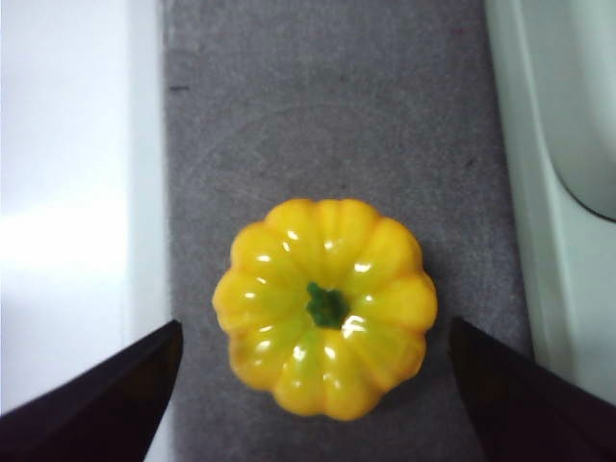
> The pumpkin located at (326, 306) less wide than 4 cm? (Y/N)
N
